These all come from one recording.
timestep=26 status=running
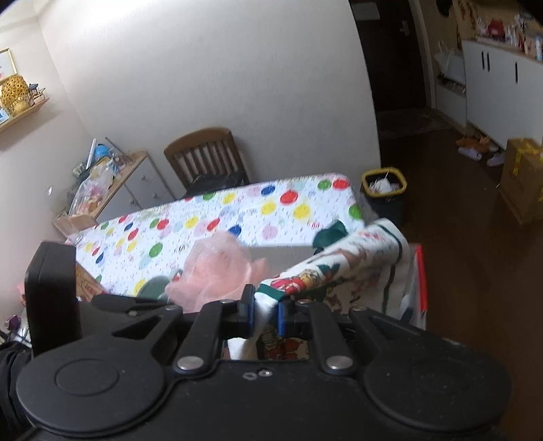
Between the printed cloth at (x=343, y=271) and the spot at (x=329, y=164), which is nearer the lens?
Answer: the printed cloth at (x=343, y=271)
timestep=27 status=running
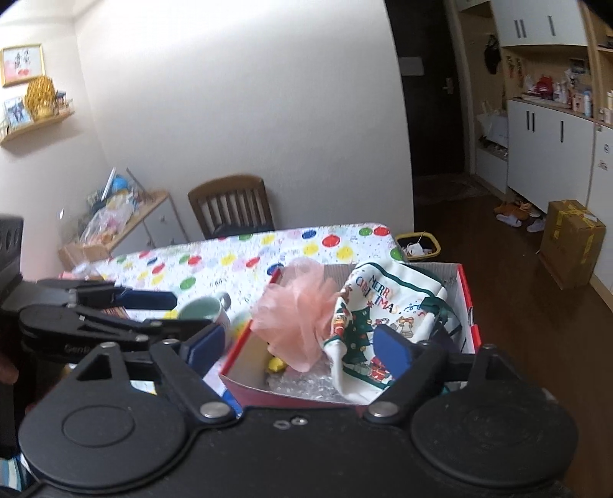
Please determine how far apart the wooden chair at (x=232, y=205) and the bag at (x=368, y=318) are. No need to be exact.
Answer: 1.2 m
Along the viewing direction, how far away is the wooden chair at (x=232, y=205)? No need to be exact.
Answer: 1.4 m
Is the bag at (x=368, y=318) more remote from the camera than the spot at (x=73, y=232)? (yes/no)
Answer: no
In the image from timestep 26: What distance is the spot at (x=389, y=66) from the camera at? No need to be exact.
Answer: 2.0 m
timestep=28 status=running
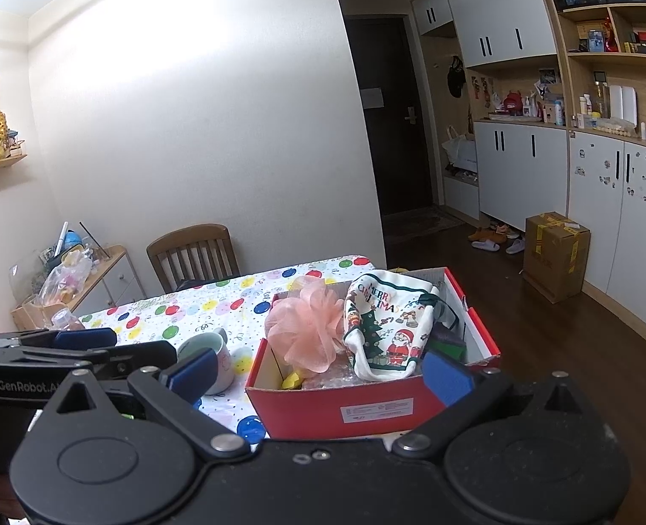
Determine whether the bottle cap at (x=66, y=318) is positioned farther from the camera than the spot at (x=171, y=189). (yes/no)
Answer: no
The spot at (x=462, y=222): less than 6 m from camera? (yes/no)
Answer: yes
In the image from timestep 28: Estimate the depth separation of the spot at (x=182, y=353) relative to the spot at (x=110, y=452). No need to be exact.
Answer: 0.4 m
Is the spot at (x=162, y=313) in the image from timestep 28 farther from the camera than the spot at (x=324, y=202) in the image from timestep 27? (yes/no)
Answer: no
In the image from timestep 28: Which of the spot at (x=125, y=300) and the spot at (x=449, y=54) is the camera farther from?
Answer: the spot at (x=449, y=54)
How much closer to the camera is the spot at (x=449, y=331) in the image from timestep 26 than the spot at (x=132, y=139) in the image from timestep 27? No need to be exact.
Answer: 0.4 m
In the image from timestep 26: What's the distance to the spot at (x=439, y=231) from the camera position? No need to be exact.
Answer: 1.2 m
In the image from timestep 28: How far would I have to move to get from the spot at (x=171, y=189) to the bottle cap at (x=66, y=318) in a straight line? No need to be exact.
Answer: 1.0 m
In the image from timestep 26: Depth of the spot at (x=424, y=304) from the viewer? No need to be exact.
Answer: 0.2 m
